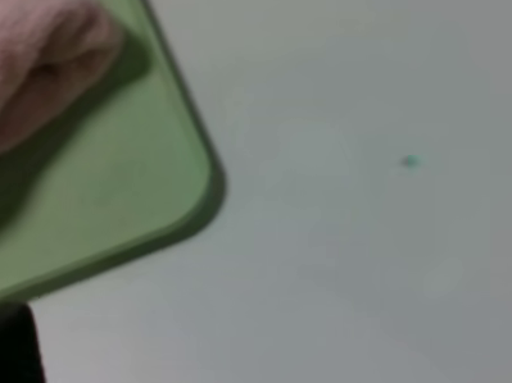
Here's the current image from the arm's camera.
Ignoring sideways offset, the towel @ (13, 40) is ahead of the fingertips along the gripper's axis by 28.5 cm.
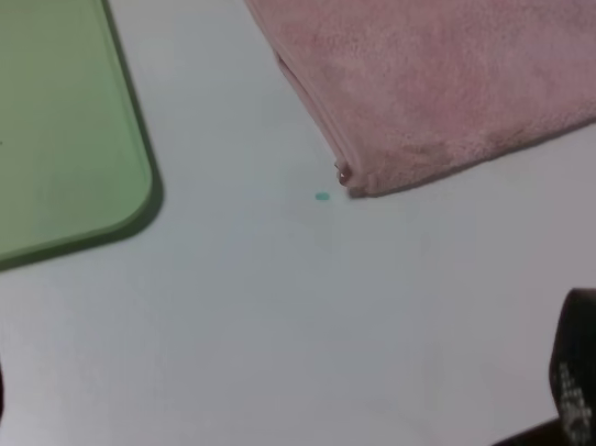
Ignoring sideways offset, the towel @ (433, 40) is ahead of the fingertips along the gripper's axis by 37.6 cm.
